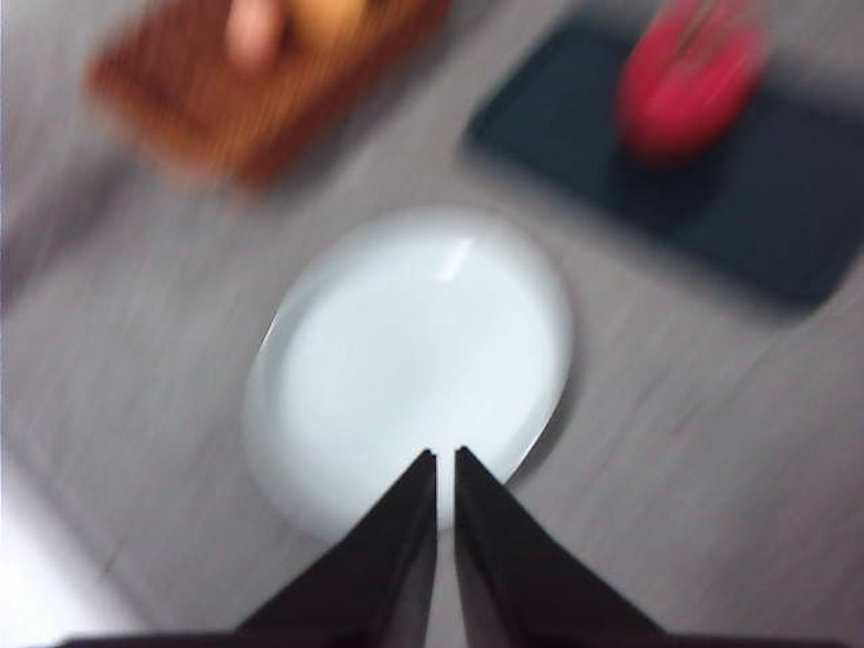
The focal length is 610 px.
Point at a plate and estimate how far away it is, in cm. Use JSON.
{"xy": [405, 366], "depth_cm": 37.3}
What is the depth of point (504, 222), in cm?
41.8
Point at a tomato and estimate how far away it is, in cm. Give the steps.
Position in the image: (689, 85)
Edges: (635, 46), (744, 104)
Size in pixels = √((744 − 635)² + (104 − 46)²) = 123 px
True size ≈ 7.5 cm
Depth = focal length × true size / size in pixels = 610 × 7.5 / 123 = 37.2 cm
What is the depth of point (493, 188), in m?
0.436
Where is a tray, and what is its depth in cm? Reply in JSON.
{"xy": [756, 189], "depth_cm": 38.9}
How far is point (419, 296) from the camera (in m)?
0.397
